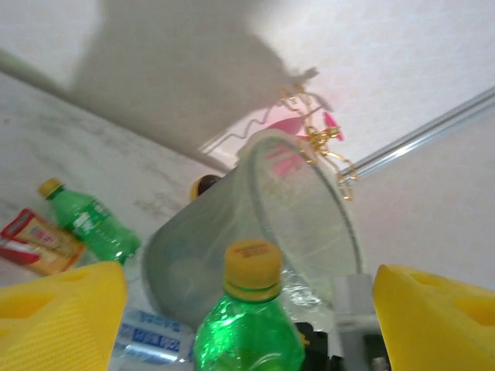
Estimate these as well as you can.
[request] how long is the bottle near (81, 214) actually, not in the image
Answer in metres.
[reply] 0.158m.
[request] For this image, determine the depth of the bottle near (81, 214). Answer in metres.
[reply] 0.420m.
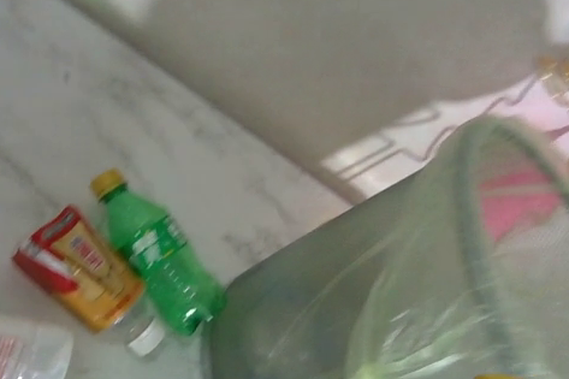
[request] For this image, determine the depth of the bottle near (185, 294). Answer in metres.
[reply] 0.411m.
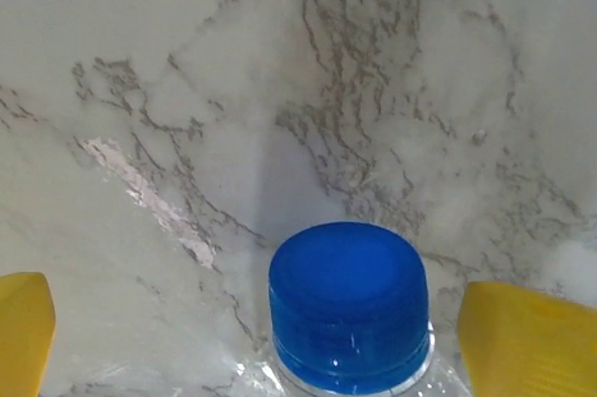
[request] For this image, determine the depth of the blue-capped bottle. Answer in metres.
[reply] 0.086m.
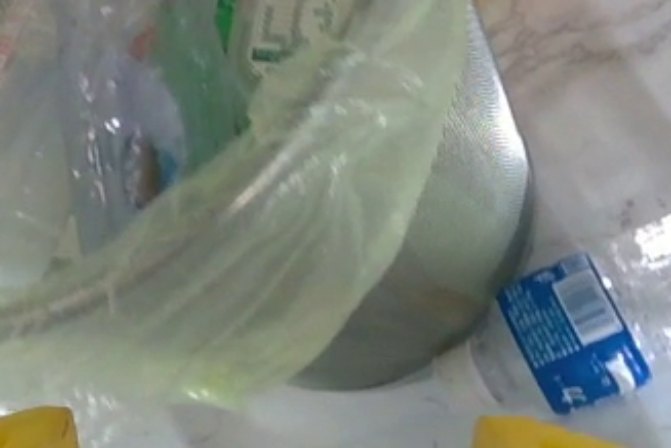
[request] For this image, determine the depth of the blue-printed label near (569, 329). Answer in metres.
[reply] 0.349m.
